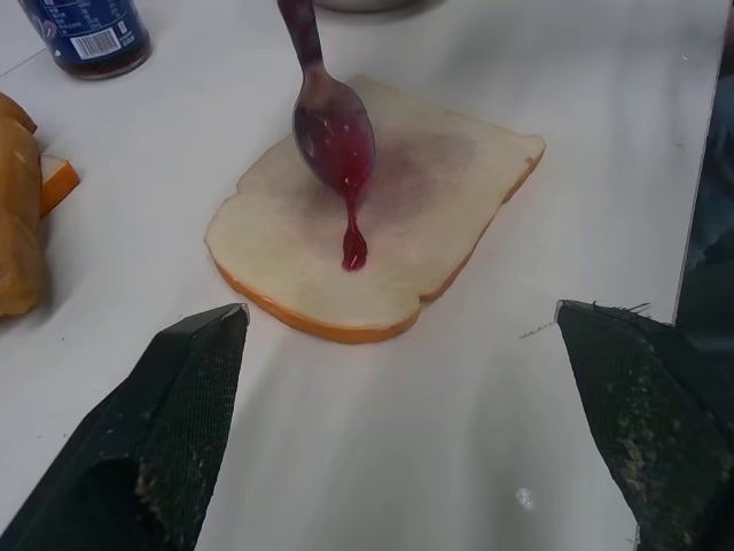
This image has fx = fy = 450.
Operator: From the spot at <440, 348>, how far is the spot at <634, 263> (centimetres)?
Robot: My estimate is 8.6 centimetres.
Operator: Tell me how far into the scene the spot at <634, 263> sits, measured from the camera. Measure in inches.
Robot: I'd say 7.0 inches.
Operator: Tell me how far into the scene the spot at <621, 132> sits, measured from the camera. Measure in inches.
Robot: Approximately 8.7 inches.
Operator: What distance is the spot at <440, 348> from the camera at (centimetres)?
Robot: I'd estimate 16.2 centimetres.
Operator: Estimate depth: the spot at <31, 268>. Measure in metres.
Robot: Roughly 0.173 metres from the viewpoint.
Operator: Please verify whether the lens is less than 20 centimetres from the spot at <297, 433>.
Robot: yes
